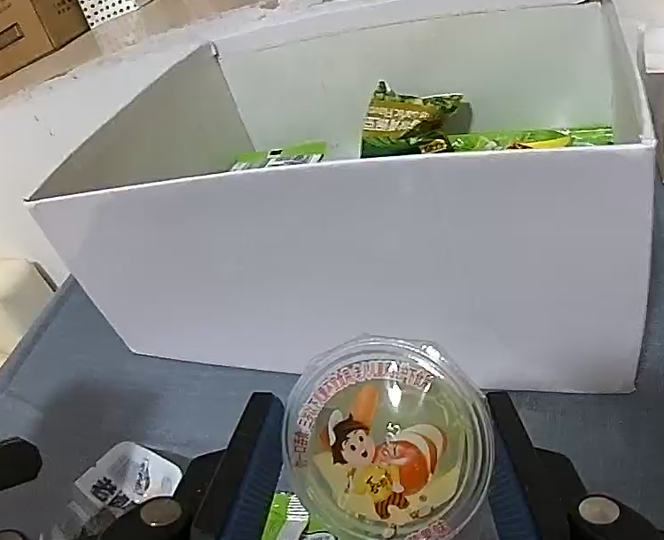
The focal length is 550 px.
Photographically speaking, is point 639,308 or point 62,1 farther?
point 62,1

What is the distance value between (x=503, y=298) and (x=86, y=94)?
0.50 metres

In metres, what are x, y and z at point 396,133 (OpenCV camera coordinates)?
(0.040, -0.086, 0.334)

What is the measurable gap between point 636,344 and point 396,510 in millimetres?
124

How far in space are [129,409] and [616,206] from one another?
0.26 meters

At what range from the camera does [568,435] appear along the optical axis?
0.20 m

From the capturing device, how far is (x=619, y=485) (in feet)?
0.57

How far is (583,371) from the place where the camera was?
19.8 cm

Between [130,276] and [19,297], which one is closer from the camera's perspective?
[130,276]

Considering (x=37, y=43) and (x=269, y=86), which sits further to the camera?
(x=37, y=43)

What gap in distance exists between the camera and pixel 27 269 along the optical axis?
0.78 m

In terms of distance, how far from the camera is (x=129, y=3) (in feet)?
2.33

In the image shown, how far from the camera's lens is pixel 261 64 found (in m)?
0.38

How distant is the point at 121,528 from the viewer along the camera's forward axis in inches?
2.85

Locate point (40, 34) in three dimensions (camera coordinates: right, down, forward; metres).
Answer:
(-0.457, -0.359, 0.701)

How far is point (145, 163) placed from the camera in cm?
33.3

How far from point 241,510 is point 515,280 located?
0.13m
